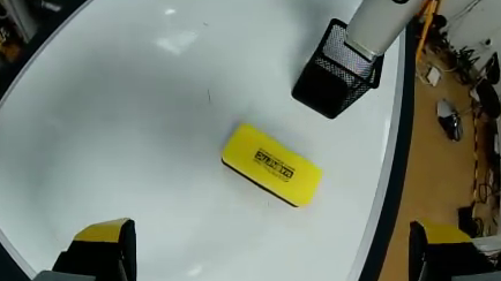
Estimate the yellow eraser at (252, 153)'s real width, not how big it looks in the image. 51 millimetres.
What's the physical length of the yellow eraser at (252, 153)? 108 millimetres.
